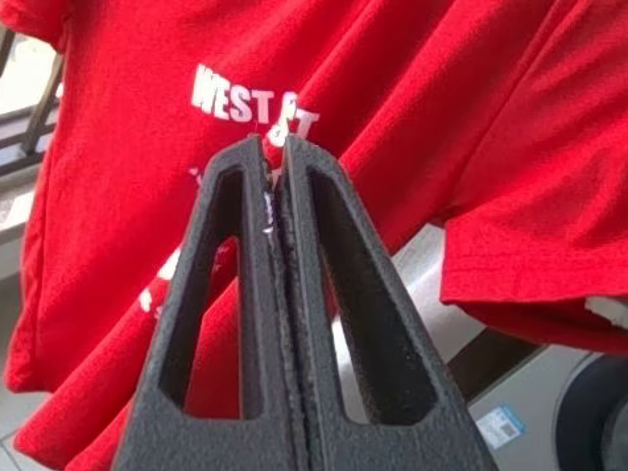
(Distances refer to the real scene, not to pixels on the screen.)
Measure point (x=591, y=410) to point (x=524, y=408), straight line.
0.14 m

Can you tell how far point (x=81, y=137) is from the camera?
0.58 m

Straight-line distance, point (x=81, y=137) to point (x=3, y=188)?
0.84 m

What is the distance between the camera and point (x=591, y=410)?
1.67 m

